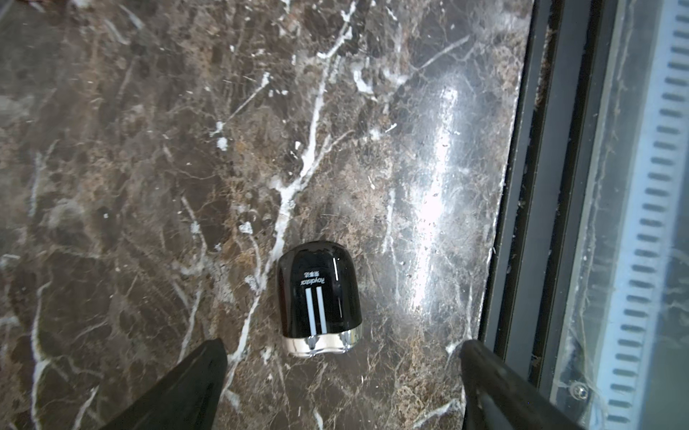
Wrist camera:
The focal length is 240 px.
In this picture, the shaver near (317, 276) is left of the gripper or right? left
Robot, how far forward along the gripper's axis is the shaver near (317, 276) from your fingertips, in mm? 59
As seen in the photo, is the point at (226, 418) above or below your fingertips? below
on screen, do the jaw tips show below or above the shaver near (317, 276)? below
